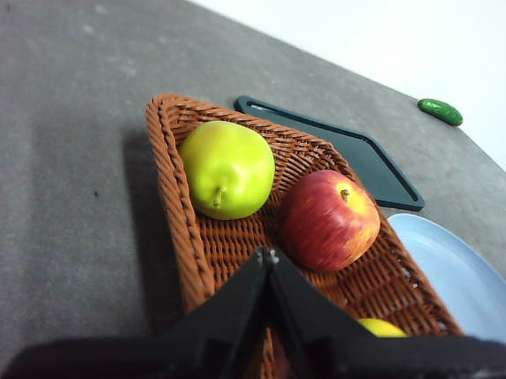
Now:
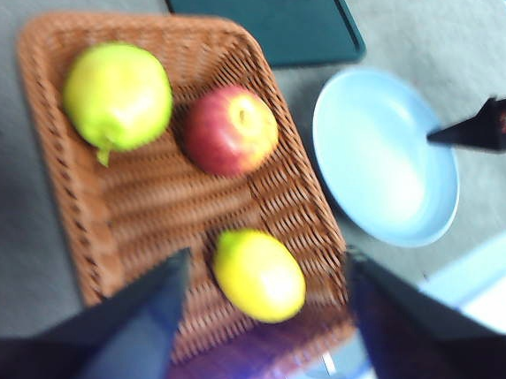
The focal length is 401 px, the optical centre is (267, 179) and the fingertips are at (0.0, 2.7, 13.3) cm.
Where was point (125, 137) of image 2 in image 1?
[235, 190]
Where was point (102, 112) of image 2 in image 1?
[220, 162]
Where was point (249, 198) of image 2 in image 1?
[344, 304]
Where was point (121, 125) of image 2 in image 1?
[237, 175]
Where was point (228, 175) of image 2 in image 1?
[322, 268]
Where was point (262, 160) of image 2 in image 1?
[365, 246]
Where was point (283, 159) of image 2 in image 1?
[382, 257]
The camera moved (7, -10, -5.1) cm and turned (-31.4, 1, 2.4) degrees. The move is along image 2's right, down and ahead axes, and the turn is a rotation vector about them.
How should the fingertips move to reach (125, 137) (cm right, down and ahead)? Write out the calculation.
Match in image 1: (235, 190)
Lens distortion: small
Without the rotation = (235, 190) rotated by (31.4, -1, -2.4) degrees = (218, -49)
Shift in y = -49 − 137 = -186 px
Pixels from centre = -49 − 179 = -228 px
Depth = (focal length × move down − pixels from centre × move ahead) / shift = (401 × (-10) − (-228) × (-5.1)) / (-186) = (-4010 − 1162.8) / (-186) = -5172.8 / (-186) = 27.8 cm
Right of the camera = (x − centre x) × depth / focal length = (125 − 267) × 27.8 / 401 = -9.8 cm
Down from the camera = (y − centre y) × depth / focal length = (137 − 179) × 27.8 / 401 = -2.9 cm
Offset = (right, down, depth) − fingertips = (-9.8, -2.9, 27.8) − (0.0, 2.7, 13.3) = (-9.8, -5.6, 14.5) cm
Between the fingers? no
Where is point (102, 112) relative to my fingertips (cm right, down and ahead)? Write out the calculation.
Match in image 1: (220, 162)
Lens distortion: small
Without the rotation = (220, 162) rotated by (31.4, -1, -2.4) degrees = (196, -87)
Shift in y = -87 − 112 = -199 px
Pixels from centre = -87 − 179 = -266 px
Depth = (focal length × move down − pixels from centre × move ahead) / shift = (401 × (-10) − (-266) × (-5.1)) / (-199) = (-4010 − 1356.6) / (-199) = -5366.6 / (-199) = 27.0 cm
Right of the camera = (x − centre x) × depth / focal length = (102 − 267) × 27.0 / 401 = -11.1 cm
Down from the camera = (y − centre y) × depth / focal length = (112 − 179) × 27.0 / 401 = -4.5 cm
Offset = (right, down, depth) − fingertips = (-11.1, -4.5, 27.0) − (0.0, 2.7, 13.3) = (-11.1, -7.2, 13.7) cm
Between the fingers? no
